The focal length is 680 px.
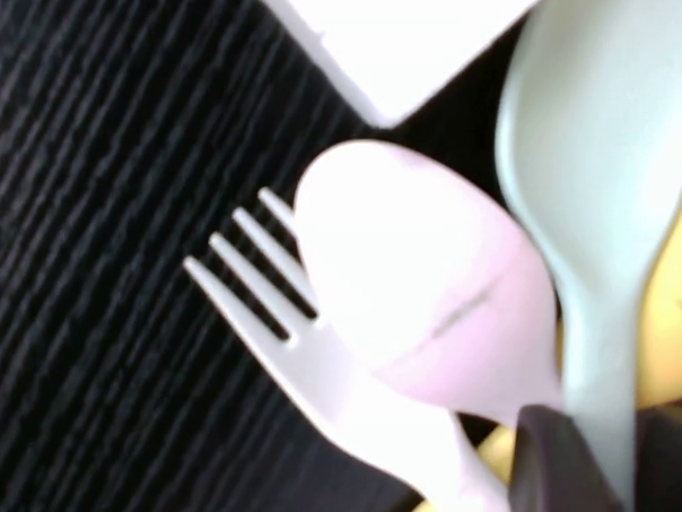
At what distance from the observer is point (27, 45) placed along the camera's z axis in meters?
0.12

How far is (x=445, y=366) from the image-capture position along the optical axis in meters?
0.11

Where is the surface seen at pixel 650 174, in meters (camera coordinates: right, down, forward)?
(0.053, -0.014, 0.119)

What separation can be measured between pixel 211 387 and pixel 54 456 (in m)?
0.03

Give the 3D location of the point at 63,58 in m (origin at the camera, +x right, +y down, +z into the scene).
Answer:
(-0.048, -0.034, 0.119)

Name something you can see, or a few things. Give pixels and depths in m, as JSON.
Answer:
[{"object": "white fork", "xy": [278, 318], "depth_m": 0.128}, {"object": "mint spoon", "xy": [606, 170], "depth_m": 0.120}, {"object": "pink spoon", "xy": [423, 294], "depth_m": 0.112}]

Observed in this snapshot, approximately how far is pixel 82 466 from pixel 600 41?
4.85 inches

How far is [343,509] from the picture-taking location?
0.455ft

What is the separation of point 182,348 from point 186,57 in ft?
0.17

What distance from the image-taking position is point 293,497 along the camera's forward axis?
0.452 ft

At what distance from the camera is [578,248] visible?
0.389 feet

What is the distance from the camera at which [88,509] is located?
136 millimetres

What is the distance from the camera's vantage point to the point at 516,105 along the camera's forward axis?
119 mm

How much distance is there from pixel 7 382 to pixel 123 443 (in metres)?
0.03

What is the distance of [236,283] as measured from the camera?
128mm
